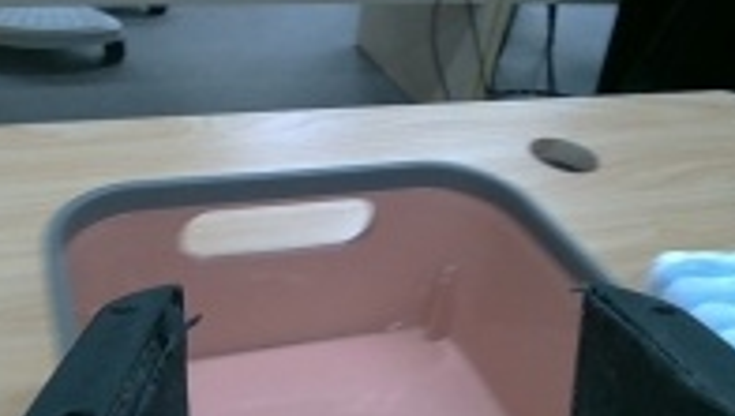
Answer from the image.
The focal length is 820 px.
Tell me the distance between the camera and pixel (316,155).
Maybe 53.2 cm.

What distance separates pixel (316,305) from the camera?
Around 36.3 cm.

In terms of distance to the camera, which is greater: pixel (238,16) or pixel (466,58)?
Farther: pixel (238,16)

Report the depth value at pixel (9,16).
182.8 cm from the camera.

How far apart, point to point, are pixel (376,204) and pixel (316,305)?
They're about 5.4 cm apart.

From where the camera stands, is pixel (148,335) or pixel (376,204) closer?
Should be pixel (148,335).

